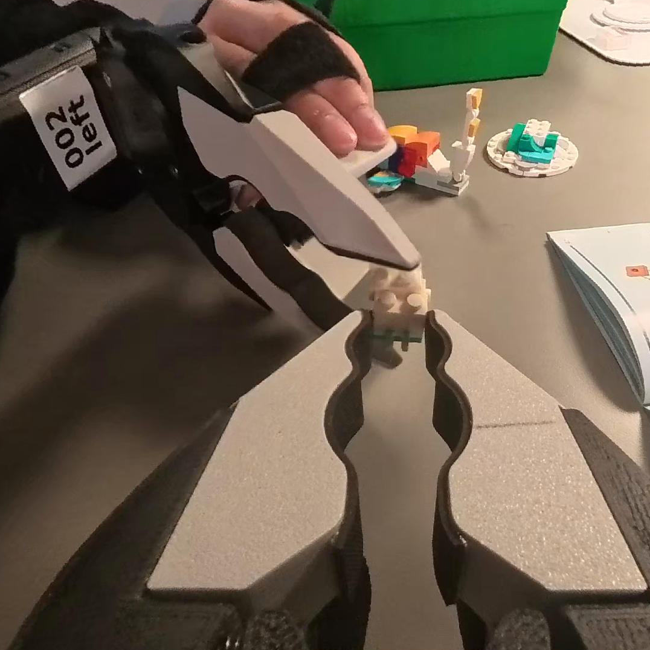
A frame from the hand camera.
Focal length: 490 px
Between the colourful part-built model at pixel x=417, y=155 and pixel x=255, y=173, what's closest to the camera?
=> pixel x=255, y=173
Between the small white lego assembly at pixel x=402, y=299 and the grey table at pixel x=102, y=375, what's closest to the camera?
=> small white lego assembly
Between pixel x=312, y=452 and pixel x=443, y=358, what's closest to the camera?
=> pixel x=312, y=452
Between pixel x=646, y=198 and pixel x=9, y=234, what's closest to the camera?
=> pixel x=9, y=234
